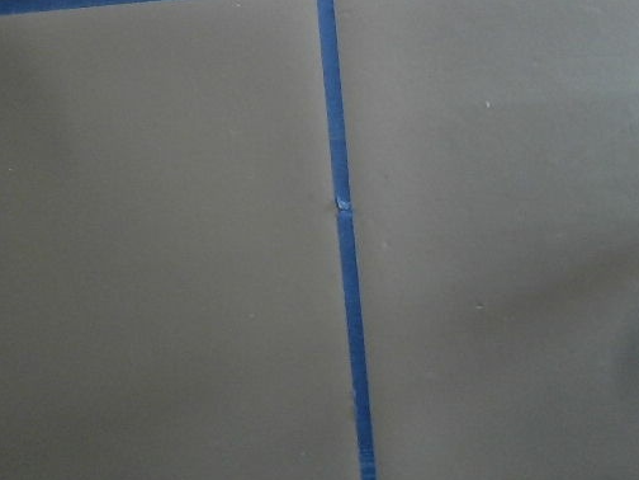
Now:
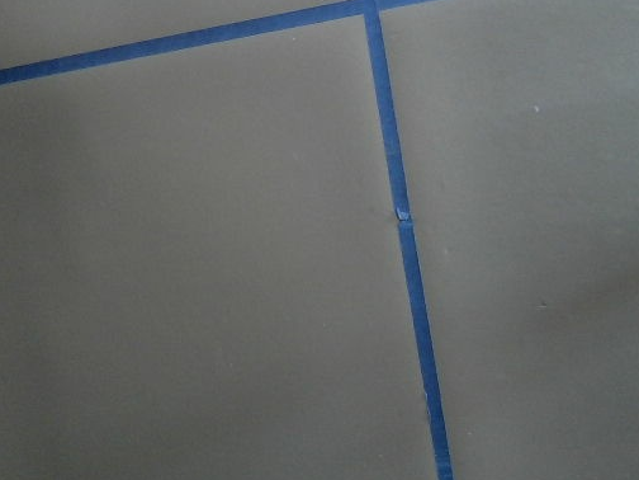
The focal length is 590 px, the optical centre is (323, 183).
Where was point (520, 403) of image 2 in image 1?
[448, 405]
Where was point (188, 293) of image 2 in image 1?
[103, 276]
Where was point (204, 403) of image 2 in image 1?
[114, 395]
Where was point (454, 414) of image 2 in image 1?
[380, 414]
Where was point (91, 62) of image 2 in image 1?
[7, 11]
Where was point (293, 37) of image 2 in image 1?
[238, 4]
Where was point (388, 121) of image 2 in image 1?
[334, 104]
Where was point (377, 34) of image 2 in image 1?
[329, 10]
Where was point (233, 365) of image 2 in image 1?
[149, 355]
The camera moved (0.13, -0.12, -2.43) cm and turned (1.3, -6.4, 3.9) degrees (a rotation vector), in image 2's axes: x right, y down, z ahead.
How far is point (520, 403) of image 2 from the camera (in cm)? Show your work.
Same point in image 1: (448, 405)
Lens distortion: small
Without the rotation = (448, 405) rotated by (-1.3, 6.4, -3.9) degrees = (536, 416)
Shift in x = 536 - 520 = 16 px
Pixels from centre = 536 - 323 = 213 px
Depth = (focal length × move right - pixels from centre × move ahead) / shift = (590 × 0.13 - 213 × (-2.43)) / 16 = (76.7 - (-517.59)) / 16 = 594.29 / 16 = 37.1 cm
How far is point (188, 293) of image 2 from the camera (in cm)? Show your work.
Same point in image 1: (103, 276)
Lens distortion: small
Without the rotation = (103, 276) rotated by (-1.3, 6.4, -3.9) degrees = (182, 299)
Shift in x = 182 - 188 = -6 px, too small to triangulate
Depth by eye ≈ 39.2 cm
